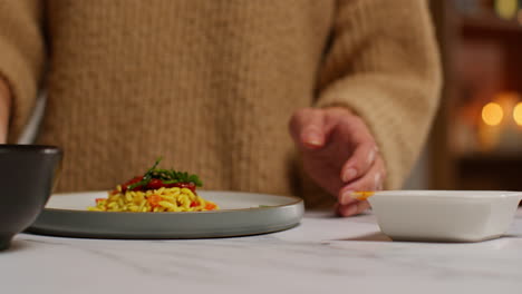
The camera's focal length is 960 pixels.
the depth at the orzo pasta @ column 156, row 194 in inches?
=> 37.1 inches
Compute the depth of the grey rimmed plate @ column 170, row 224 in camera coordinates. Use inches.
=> 34.1 inches
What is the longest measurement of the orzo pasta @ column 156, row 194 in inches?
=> 5.0 inches
